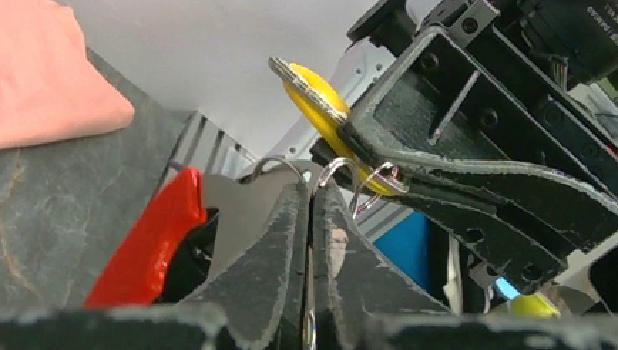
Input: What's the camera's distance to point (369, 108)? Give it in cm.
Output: 17.4 centimetres
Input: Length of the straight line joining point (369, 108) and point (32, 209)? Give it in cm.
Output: 43.2 centimetres
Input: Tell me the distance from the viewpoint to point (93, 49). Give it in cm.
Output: 77.6 centimetres
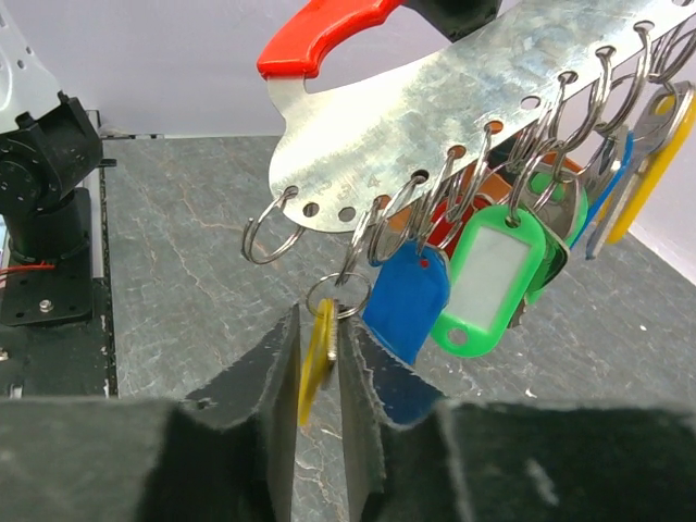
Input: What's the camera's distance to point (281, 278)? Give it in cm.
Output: 49.1 centimetres
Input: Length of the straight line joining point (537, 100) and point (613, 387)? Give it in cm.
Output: 45.6 centimetres
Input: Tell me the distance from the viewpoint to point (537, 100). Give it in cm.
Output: 10.6 centimetres
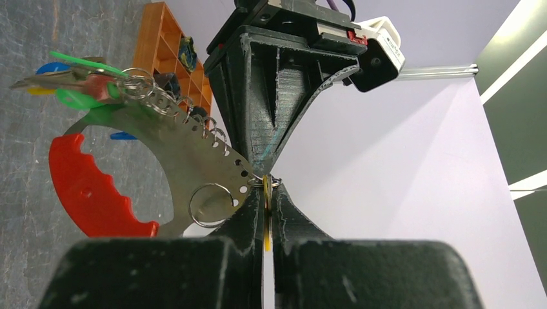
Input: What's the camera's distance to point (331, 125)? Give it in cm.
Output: 92.8 centimetres
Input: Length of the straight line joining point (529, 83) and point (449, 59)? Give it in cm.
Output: 177.9 centimetres
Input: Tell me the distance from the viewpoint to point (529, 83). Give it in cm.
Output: 205.7 centimetres
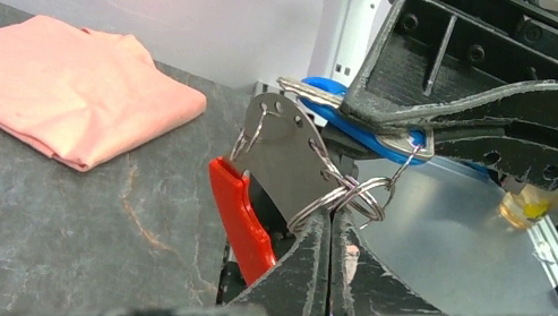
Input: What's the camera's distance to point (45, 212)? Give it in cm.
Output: 48.9 centimetres
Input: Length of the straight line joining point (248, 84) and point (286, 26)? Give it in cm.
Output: 12.1 centimetres
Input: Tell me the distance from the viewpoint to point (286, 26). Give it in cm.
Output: 76.2 centimetres
